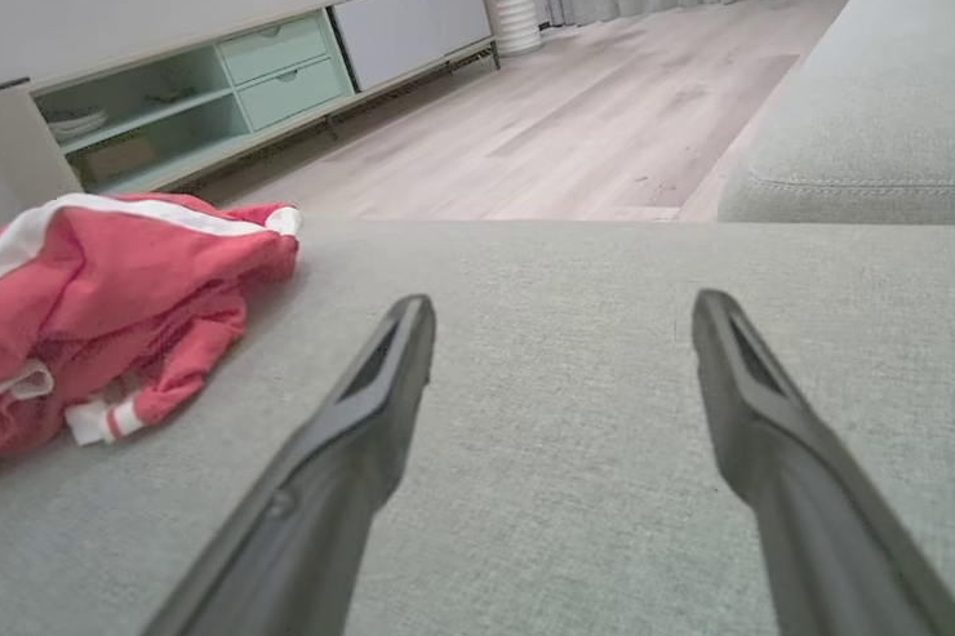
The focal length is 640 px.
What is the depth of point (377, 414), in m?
0.09
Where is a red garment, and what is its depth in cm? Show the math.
Location: (79, 321)
Edge pixels: (28, 211), (114, 437)
Apparent size = sqrt((114 - 28)^2 + (437 - 211)^2) = 242 px
Real size ≈ 12.0 cm
Depth = focal length * real size / apparent size = 640 * 12.0 / 242 = 31.7 cm
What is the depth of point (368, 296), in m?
0.39
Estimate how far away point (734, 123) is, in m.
1.67
